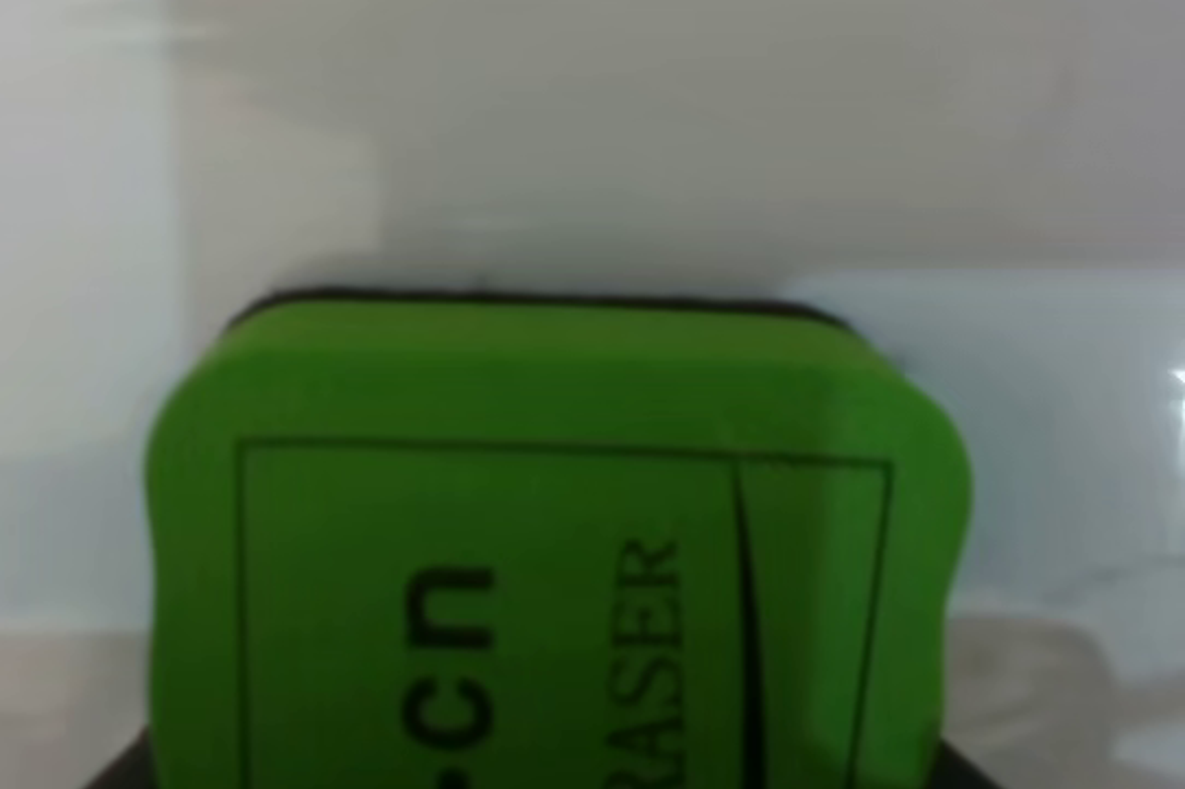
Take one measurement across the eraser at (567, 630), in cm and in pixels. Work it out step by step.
Actual size ≈ 5.5 cm
Endpoints: (154, 630), (941, 630)
Size in pixels = 941 − 154 = 787 px
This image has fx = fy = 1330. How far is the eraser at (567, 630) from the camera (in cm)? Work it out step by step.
Depth = focal length × actual size / size in pixels = 1330 × 5.5 / 787 = 9.3 cm
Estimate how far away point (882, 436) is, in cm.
9.0
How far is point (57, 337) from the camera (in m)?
0.113
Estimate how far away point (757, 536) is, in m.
0.092
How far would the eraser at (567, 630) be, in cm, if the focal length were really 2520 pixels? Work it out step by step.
Depth = focal length × actual size / size in pixels = 2520 × 5.5 / 787 = 17.6 cm
